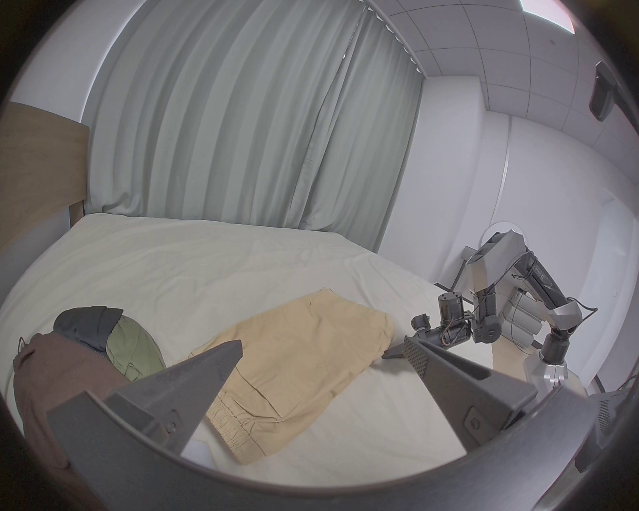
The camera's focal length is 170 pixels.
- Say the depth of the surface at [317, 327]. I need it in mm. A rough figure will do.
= 387
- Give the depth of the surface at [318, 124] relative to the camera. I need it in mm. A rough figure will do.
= 1115
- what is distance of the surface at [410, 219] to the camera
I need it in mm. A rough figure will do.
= 2021
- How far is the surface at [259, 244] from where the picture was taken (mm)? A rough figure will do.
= 843
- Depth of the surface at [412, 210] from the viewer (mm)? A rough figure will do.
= 1988
